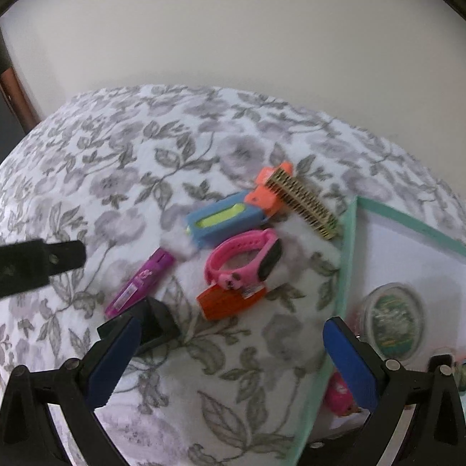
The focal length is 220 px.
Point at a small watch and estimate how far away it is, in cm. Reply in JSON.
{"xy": [257, 271], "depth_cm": 14.8}
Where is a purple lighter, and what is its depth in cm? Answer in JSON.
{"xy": [149, 274], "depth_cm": 17.8}
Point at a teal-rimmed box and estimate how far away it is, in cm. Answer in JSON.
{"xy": [360, 203], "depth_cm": 18.6}
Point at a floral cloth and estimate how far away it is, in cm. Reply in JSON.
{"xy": [113, 172], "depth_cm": 25.2}
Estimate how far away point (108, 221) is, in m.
0.217
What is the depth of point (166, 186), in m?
0.233
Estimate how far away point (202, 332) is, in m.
0.167
